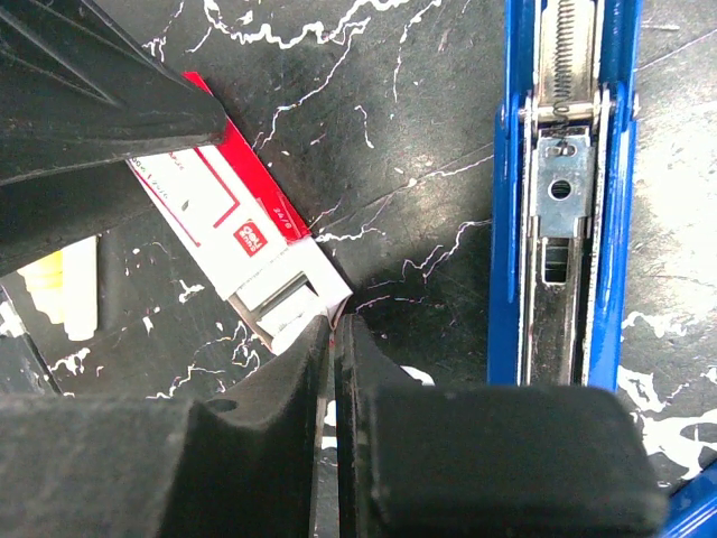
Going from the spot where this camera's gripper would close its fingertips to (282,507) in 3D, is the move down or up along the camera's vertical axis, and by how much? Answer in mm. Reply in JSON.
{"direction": "down", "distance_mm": 20}

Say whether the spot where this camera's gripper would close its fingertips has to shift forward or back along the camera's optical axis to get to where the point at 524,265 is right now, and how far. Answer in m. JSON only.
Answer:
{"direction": "back", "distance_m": 0.051}

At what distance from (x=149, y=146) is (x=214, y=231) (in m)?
0.037

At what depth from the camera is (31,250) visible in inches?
4.97

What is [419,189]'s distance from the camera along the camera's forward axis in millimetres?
132

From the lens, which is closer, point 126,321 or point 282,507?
point 282,507

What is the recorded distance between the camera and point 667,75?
0.101 m

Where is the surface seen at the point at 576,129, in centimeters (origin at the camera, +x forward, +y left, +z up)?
(8.9, -4.4, 2.9)

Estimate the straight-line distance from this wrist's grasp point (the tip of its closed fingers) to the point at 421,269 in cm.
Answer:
3.5

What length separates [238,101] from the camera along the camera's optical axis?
14.9cm

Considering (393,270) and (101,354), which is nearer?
(393,270)

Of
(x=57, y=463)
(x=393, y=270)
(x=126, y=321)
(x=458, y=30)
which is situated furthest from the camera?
(x=126, y=321)

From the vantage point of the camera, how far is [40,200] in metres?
0.132

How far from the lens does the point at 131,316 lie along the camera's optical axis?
0.668ft

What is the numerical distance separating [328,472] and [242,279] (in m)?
0.089

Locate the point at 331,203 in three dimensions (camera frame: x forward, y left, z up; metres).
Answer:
(0.145, 0.009, 0.023)

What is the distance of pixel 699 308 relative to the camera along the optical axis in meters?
0.111

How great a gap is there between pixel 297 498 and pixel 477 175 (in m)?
0.093

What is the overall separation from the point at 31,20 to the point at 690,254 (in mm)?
167

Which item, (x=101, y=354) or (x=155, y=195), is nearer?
(x=155, y=195)

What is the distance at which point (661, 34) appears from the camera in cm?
9.9

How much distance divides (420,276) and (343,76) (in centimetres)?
6.5

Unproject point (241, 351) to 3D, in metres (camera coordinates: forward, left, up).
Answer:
(0.181, 0.049, -0.032)

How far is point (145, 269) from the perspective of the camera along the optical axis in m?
0.191

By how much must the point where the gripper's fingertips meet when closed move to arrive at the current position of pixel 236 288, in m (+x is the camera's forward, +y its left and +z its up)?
(0.002, 0.034, 0.011)

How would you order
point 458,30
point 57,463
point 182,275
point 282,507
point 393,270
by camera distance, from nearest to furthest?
point 57,463 < point 282,507 < point 458,30 < point 393,270 < point 182,275

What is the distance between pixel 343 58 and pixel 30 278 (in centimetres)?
17.5
